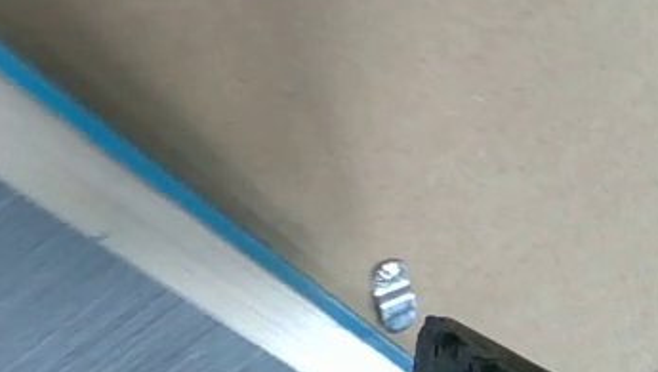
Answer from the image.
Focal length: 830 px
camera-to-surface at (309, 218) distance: 168 millimeters
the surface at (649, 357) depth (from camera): 251 millimeters
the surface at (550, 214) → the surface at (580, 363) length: 65 millimeters
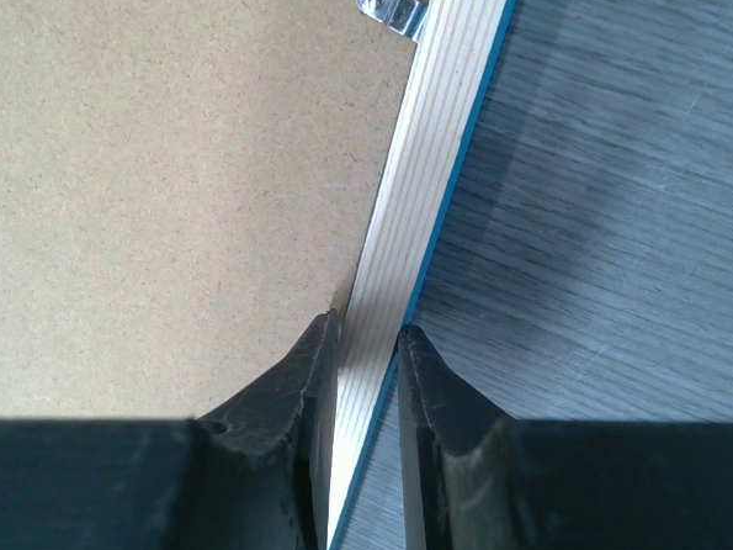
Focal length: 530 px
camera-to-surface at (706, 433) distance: 33 millimeters
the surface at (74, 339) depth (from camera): 204 millimeters
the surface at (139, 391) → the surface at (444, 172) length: 147 millimeters
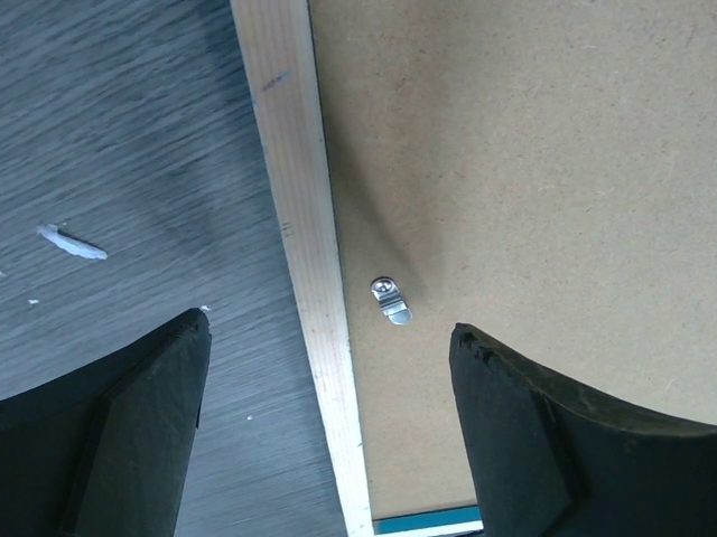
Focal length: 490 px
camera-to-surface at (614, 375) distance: 218 millimeters
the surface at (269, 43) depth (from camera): 102 millimeters
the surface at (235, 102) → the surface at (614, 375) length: 196 millimeters
